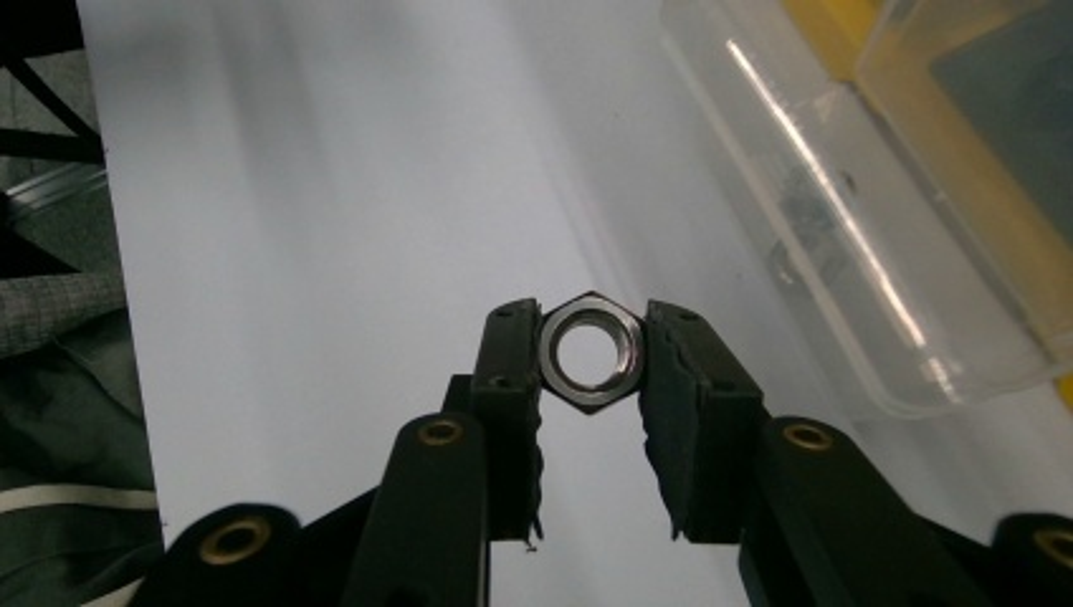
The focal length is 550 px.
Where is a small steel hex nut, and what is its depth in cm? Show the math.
Pixel: (590, 309)
Edge pixels: (592, 294), (592, 410)
Size in the image = 410 − 294 = 116 px
True size ≈ 2.0 cm
Depth = focal length × true size ÷ size in the image = 550 × 2.0 ÷ 116 = 9.5 cm
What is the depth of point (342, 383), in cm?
23.5
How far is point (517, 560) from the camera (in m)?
0.202
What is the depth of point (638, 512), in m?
0.200
